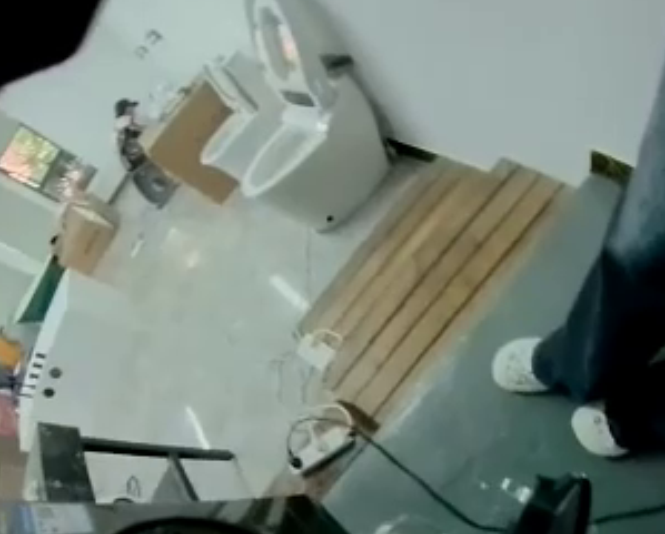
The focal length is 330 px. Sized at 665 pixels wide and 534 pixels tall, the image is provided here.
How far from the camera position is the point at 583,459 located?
46.7 cm

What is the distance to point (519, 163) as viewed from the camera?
1.091m

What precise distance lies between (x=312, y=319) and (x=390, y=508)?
83.4 centimetres

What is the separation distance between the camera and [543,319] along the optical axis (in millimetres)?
685

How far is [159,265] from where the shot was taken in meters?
2.836

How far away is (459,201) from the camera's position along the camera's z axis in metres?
1.259

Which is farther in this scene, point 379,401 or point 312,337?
point 312,337

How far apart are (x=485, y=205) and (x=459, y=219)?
0.099 m

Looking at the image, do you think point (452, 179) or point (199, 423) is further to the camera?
point (199, 423)

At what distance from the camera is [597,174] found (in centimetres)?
80.6

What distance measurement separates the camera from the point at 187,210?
2975 millimetres

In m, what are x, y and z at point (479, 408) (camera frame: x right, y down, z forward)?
(0.326, 0.309, 0.663)

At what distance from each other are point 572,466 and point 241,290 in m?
1.783

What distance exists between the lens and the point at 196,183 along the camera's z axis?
8.091 ft

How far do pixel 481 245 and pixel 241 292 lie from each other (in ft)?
4.414

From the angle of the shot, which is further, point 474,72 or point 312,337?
point 312,337

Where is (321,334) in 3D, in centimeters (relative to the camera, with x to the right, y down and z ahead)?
(-4.7, 25.1, 128.5)

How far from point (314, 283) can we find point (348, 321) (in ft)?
1.313

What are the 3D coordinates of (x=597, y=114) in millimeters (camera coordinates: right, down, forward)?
(599, -426, 688)

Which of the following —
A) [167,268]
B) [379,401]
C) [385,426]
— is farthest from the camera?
[167,268]

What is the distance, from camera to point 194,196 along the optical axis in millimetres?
3034

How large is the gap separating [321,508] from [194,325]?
157.8cm

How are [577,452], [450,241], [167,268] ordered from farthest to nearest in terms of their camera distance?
[167,268] > [450,241] > [577,452]
